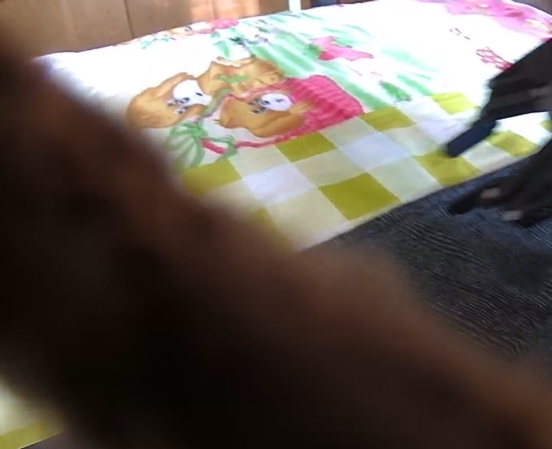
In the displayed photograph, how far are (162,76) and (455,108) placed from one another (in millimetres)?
471

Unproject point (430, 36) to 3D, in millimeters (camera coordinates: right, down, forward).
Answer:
(290, -377, 749)

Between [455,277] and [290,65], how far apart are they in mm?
504

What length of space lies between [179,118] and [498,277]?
1.445ft

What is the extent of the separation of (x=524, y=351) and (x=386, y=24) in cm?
79.9

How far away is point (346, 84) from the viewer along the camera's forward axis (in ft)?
1.898

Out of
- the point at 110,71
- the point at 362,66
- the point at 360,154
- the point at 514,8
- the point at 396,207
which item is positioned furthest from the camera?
the point at 514,8

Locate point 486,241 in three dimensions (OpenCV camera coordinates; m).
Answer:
(0.158, 0.011, 0.296)

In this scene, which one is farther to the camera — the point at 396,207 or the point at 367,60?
the point at 367,60

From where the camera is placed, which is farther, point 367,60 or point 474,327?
point 367,60

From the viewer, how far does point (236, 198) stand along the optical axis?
0.402 meters

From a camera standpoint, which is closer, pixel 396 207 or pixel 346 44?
pixel 396 207

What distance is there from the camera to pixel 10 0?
59.15 inches

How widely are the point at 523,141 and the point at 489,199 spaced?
234 mm

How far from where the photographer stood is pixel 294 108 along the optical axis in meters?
0.542

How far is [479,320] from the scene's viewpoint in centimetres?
23.9

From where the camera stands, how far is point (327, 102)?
54.4cm

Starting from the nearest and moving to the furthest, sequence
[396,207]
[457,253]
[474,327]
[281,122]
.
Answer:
1. [474,327]
2. [457,253]
3. [396,207]
4. [281,122]

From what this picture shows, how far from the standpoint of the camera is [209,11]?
193.0 cm

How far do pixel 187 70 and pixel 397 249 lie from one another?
53.0cm

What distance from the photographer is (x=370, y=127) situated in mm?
481

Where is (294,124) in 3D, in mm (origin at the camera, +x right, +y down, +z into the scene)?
(20, -121, 509)

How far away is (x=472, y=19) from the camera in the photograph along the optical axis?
2.844 ft
